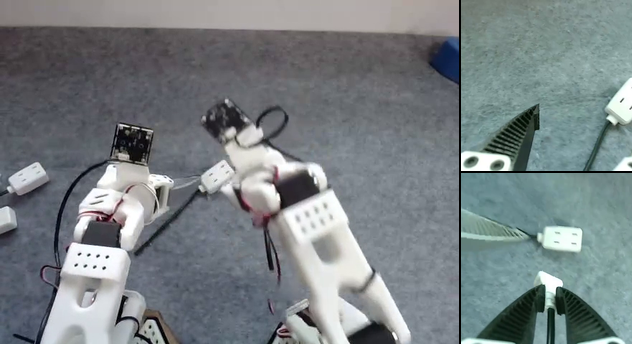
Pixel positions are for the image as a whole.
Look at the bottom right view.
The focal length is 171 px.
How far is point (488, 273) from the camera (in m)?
0.21
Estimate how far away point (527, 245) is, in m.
0.22
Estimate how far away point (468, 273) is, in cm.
21.1
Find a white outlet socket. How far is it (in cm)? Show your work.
Location: (560, 238)
Opposite edges: (537, 236), (581, 240)
Size in the image = sqrt((581 - 537)^2 + (240 - 236)^2) = 44 px
Actual size ≈ 5.7 cm
Depth = focal length * actual size / size in the image = 171 * 5.7 / 44 = 22.2 cm
